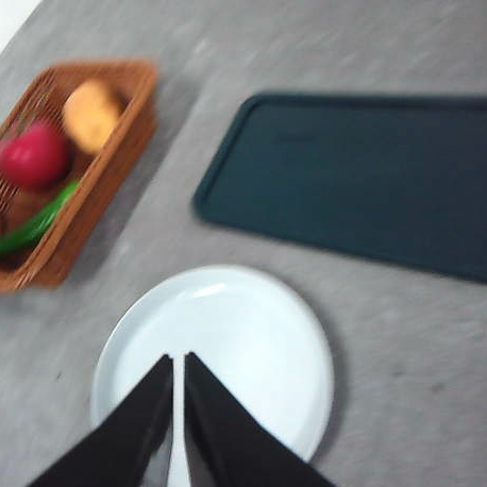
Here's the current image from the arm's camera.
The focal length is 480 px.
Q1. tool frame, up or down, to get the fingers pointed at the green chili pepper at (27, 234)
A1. down

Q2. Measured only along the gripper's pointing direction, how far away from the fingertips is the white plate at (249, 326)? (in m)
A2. 0.220 meters

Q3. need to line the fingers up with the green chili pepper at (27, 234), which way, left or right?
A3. left

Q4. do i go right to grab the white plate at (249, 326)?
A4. yes

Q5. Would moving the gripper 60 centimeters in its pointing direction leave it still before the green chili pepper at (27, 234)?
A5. no

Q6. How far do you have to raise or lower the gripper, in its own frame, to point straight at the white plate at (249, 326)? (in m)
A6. down: 0.115 meters

